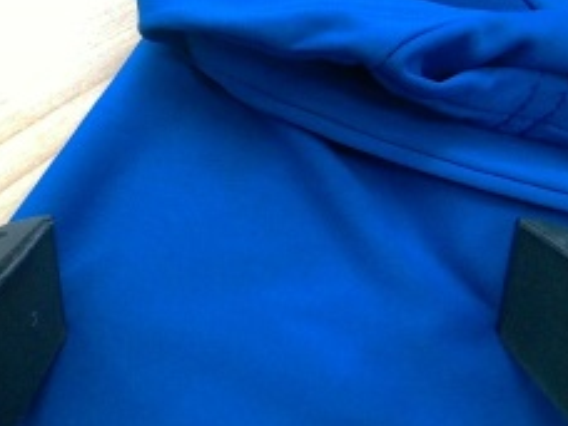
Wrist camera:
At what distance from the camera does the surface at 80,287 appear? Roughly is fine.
approximately 9 cm
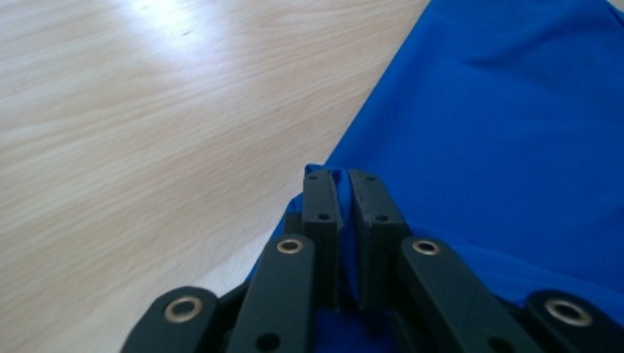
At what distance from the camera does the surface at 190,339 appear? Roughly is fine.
approximately 5 cm
